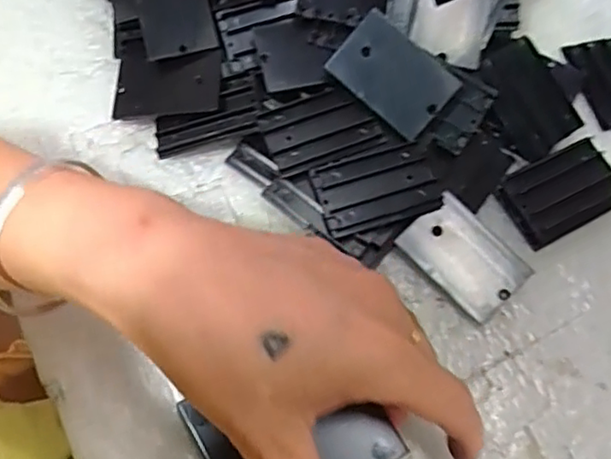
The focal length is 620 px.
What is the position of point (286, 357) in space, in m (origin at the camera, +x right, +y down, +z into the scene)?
(-0.006, 0.039, 0.188)

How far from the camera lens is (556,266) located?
299 mm

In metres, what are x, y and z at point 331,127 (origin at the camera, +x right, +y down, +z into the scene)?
(0.012, -0.049, 0.294)

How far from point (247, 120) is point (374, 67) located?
0.066 m

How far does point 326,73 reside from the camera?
300 mm

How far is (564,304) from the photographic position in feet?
0.956

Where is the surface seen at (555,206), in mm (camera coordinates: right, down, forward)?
(121, -11, 298)

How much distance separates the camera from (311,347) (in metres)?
0.189

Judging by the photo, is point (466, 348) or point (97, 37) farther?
point (97, 37)

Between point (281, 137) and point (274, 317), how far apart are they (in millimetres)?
128

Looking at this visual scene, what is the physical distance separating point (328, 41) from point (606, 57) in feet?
0.518

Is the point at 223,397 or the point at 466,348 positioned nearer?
the point at 223,397

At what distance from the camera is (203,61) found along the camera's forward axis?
31.4 centimetres

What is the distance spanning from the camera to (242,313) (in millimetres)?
186

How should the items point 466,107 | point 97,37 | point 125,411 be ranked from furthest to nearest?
point 97,37 → point 466,107 → point 125,411

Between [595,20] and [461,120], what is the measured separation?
0.118 metres

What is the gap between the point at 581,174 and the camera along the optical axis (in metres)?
0.303

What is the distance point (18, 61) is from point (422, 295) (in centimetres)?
24.0

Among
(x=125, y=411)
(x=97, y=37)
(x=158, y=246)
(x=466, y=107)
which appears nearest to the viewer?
(x=158, y=246)

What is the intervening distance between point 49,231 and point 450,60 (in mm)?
206

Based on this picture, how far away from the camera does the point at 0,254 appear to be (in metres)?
0.191

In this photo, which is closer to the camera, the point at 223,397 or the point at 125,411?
the point at 223,397

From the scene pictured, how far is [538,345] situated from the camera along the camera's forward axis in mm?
283
